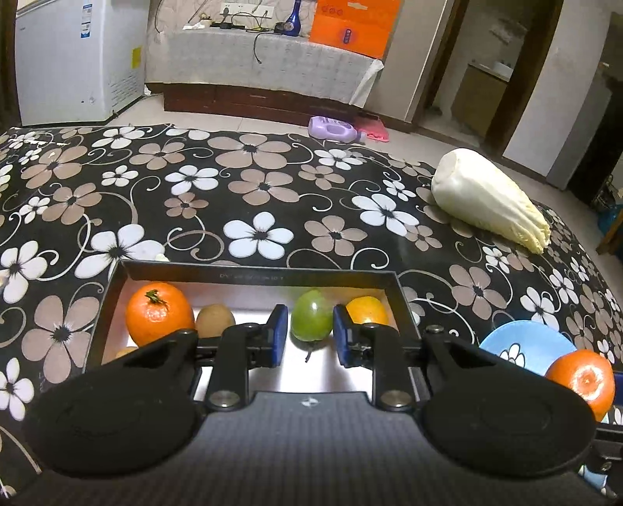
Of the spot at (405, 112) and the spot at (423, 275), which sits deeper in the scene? the spot at (405, 112)
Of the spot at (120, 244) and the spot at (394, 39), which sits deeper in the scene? the spot at (394, 39)
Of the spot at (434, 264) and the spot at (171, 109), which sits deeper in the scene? the spot at (171, 109)
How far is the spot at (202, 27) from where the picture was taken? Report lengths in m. 1.25 meters
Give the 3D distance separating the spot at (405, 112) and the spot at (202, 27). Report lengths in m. 1.52 meters
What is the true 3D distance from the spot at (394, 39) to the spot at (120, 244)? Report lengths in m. 2.05 meters
